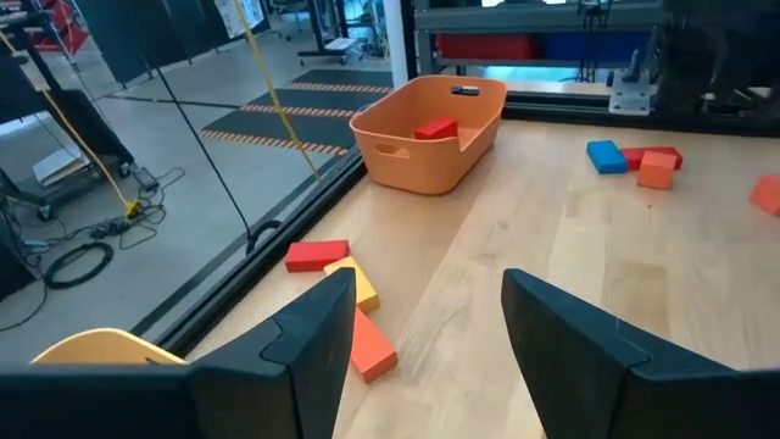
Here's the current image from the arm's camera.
How far do I shift left or right to line up with the small light-blue block near (607, 159)? No need to be exact. Reply in plain English.
Answer:
The side-to-side move that centers the gripper on the small light-blue block near (607, 159) is 24 centimeters to the right.
depth of the small light-blue block near (607, 159)
No need to be exact. Reply in plain English.
Answer:
The distance from the camera to the small light-blue block near (607, 159) is 46 centimeters.
Along the direction of approach, how far does the orange block near (656, 168) lie ahead of the tips? No need to be exact. Reply in plain English.
Answer:
Looking down the gripper's axis, the fingertips are behind the orange block near (656, 168) by 32 centimeters.
I need to line up with the orange block near (656, 168). How far sideways? No need to be exact. Reply in plain English.
Answer:
The TCP must translate sideways to align with the orange block near (656, 168), by 27 centimeters to the right.
